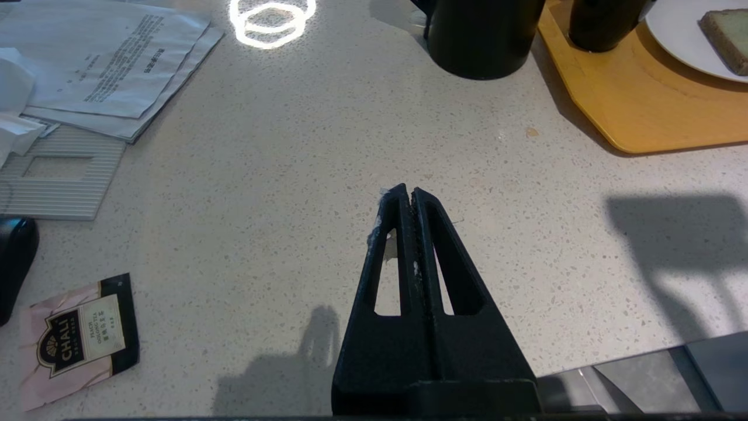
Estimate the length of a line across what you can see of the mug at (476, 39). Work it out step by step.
True span ~ 12.6 cm
Endpoints: (426, 39), (532, 39)
Apparent span = 532 - 426 = 106 px
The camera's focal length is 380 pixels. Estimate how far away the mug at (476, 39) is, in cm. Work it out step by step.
Distance = focal length * true span / apparent span = 380 * 12.6 / 106 = 45.2 cm
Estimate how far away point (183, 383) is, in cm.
31.0
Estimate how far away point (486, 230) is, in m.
0.37
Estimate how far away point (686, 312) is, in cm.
33.2
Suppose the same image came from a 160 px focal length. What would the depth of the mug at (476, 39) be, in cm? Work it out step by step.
Distance = focal length * true span / apparent span = 160 * 12.6 / 106 = 19.0 cm
